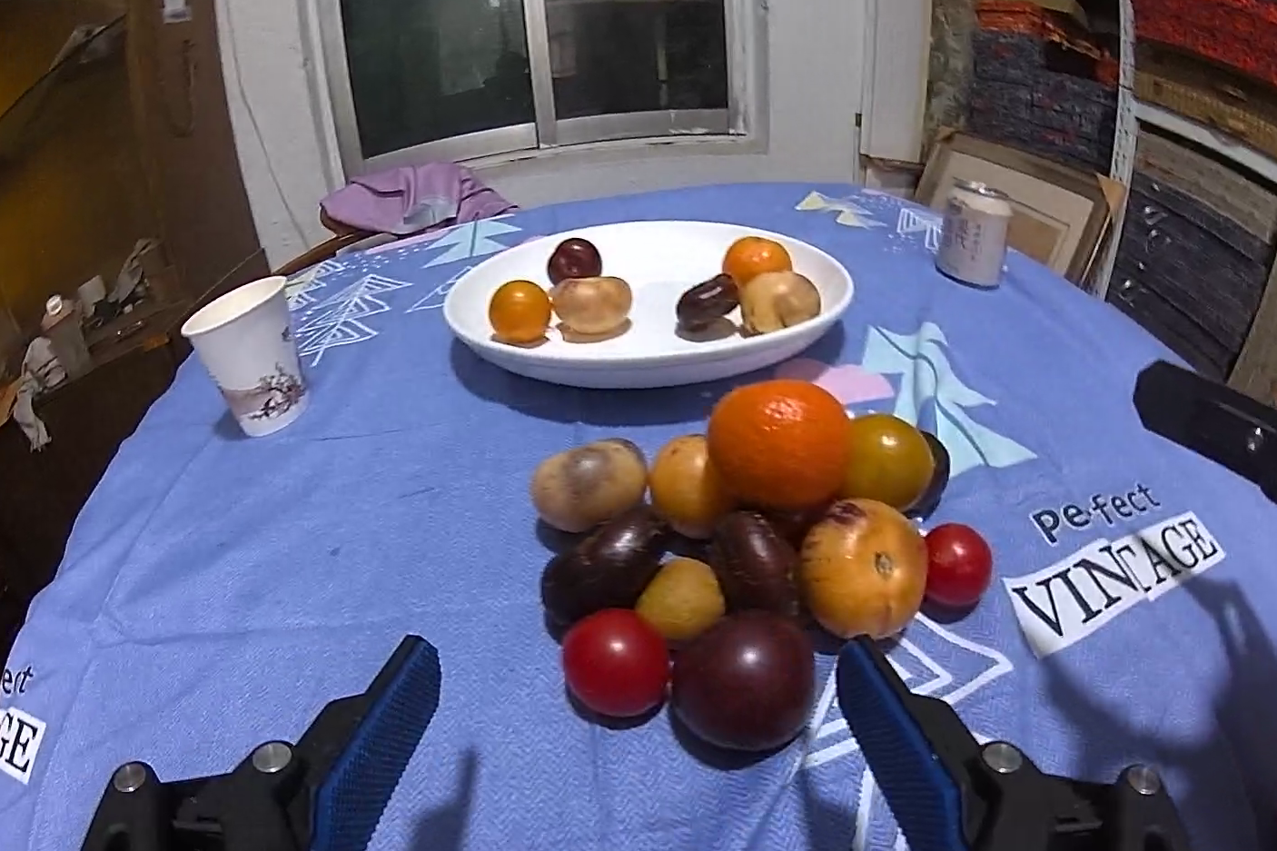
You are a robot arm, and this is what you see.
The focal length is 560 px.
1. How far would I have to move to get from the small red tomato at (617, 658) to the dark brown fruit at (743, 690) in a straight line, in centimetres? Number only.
4
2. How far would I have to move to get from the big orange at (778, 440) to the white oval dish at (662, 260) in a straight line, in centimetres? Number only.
31
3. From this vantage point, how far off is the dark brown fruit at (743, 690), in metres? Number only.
0.13
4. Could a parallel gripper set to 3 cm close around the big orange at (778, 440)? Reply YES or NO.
NO
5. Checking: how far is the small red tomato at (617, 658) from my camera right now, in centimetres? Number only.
15
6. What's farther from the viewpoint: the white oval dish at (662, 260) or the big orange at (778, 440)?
white oval dish
